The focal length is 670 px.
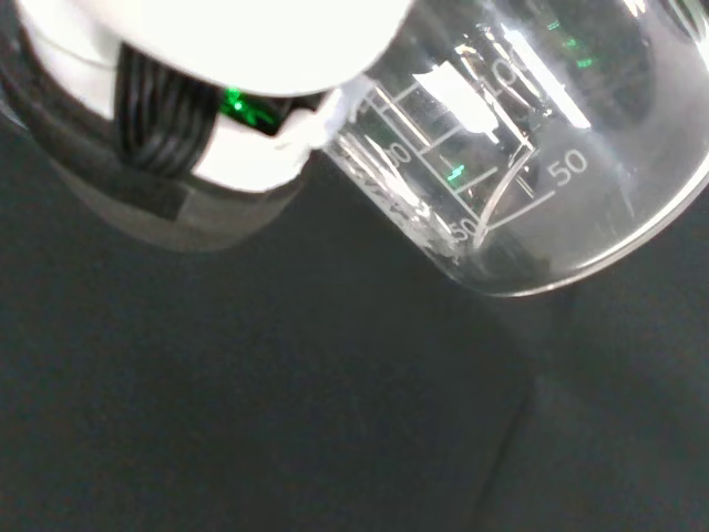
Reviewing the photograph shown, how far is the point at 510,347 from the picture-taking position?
1.030ft

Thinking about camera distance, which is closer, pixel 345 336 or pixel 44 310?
pixel 44 310

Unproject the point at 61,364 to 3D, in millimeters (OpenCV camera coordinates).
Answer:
(-93, 31, 215)

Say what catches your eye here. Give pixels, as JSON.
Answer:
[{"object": "tilted beaker", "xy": [522, 167]}]

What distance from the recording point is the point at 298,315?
0.851ft

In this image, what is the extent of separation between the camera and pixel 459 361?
298mm

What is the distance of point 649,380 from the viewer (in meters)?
0.363

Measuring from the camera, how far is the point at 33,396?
0.210m

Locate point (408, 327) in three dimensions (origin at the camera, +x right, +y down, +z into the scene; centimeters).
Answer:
(2.1, 2.6, 28.5)

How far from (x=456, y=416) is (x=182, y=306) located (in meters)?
0.130

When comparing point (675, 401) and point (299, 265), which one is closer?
point (299, 265)

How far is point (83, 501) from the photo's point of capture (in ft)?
0.705

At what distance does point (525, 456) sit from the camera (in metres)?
0.313

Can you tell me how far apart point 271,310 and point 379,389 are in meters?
0.057

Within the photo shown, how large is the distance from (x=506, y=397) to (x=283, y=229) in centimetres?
13.2

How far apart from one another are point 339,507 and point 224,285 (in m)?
0.097

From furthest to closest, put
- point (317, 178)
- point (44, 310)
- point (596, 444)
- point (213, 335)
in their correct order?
point (596, 444) > point (317, 178) > point (213, 335) > point (44, 310)

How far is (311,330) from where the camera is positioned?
0.262m
